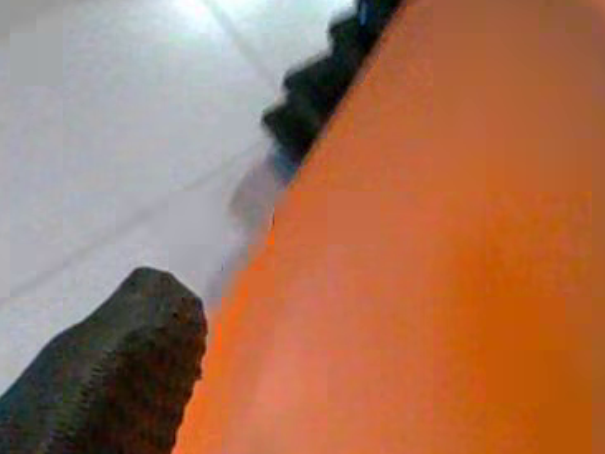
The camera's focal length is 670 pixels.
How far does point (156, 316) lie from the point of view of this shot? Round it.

approximately 9 cm

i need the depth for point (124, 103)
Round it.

approximately 90 cm

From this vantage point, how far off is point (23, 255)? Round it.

approximately 78 cm

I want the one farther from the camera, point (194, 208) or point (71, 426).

point (194, 208)

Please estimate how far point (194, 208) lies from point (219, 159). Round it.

approximately 8 cm

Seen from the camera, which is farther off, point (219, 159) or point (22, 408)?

point (219, 159)

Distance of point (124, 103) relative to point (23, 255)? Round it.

approximately 24 cm

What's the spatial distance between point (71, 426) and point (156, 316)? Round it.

approximately 2 cm

